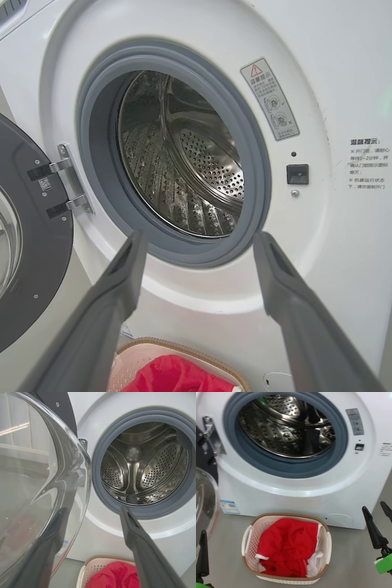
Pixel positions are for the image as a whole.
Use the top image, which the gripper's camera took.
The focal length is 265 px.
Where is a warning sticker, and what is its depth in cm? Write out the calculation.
Position in the image: (270, 98)
Endpoints: (252, 63), (289, 137)
Apparent size = √((289 - 252)² + (137 - 63)²) = 83 px
Real size ≈ 8.0 cm
Distance = focal length · real size / apparent size = 265 · 8.0 / 83 = 25.5 cm
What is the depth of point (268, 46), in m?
0.232
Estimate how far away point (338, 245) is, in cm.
26.6
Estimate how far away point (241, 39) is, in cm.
24.1
